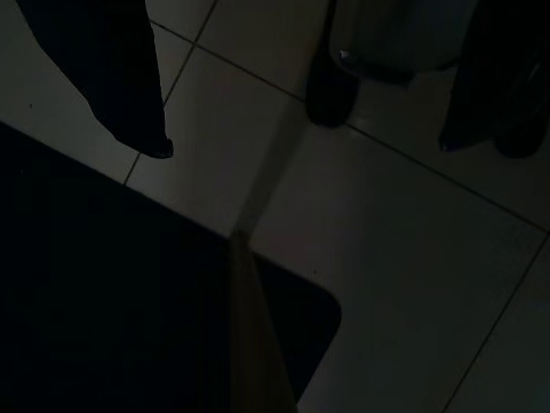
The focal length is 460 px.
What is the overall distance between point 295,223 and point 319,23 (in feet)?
0.944

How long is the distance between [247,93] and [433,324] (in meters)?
0.440

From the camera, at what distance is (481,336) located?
677 mm

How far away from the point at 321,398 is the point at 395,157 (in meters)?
0.385

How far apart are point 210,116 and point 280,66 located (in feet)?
0.403

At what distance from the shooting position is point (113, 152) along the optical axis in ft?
2.206

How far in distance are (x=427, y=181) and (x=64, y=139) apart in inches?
21.23

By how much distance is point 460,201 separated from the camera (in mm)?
652

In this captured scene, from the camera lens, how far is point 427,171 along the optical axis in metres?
0.650

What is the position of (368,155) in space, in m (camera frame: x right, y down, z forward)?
(0.134, -0.074, 0.652)

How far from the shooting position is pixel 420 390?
696 millimetres

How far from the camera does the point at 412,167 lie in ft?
2.135

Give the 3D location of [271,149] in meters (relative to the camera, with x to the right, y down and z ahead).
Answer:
(-0.005, -0.084, 0.659)

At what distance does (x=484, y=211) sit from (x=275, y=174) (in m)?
0.306

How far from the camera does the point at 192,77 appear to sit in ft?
2.147

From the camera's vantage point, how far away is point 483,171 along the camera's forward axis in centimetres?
64.5

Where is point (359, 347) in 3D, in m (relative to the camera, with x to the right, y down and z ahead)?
(0.128, 0.213, 0.689)

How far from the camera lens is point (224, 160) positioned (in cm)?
66.5
